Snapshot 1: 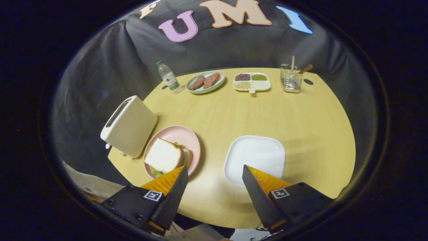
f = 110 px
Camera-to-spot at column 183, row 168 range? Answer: 132 mm or so.
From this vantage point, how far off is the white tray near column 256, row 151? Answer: I'd say 254 mm.
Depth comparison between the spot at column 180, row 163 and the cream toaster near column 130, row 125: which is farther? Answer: My answer is the cream toaster near column 130, row 125.
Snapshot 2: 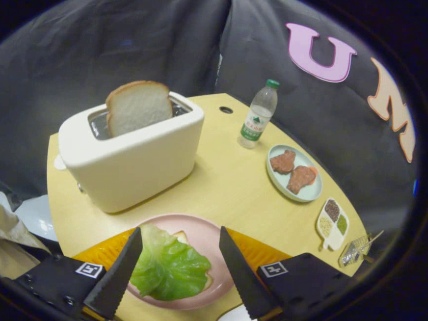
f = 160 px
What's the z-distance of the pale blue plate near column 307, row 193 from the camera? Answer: Approximately 385 mm.
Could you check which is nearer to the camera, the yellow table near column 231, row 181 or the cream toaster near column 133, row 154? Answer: The cream toaster sits closer.
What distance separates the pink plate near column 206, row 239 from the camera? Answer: Roughly 248 mm.
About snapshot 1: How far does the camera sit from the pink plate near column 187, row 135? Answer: The depth is 333 mm.
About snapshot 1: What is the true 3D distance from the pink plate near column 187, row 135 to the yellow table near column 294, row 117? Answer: 352 mm or so.
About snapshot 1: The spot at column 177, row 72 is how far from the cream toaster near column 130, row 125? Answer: Just about 685 mm.
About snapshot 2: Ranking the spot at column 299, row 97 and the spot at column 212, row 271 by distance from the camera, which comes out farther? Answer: The spot at column 299, row 97 lies farther out.
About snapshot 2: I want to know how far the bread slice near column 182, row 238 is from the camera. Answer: About 224 mm from the camera.
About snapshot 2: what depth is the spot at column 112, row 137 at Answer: About 180 mm from the camera.
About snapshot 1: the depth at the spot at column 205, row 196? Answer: About 210 mm.
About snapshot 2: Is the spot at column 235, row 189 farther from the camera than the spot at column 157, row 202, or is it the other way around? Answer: The spot at column 235, row 189, I'd say.
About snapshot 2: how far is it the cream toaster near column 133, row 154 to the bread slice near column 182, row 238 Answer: Roughly 166 mm.
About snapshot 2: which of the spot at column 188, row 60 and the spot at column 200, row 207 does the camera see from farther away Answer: The spot at column 188, row 60.
